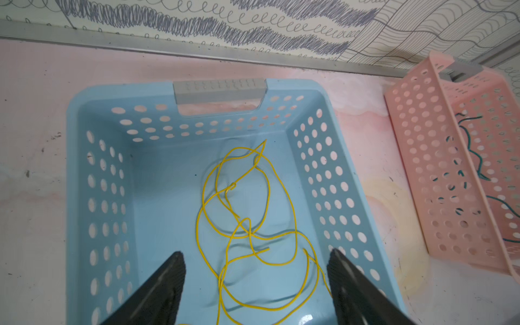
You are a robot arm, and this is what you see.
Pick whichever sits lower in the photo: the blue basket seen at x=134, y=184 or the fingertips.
the fingertips

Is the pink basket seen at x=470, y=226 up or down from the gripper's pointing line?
down

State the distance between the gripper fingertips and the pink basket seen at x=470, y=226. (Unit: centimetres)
29.8 cm

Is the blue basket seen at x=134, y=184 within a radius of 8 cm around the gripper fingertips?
no

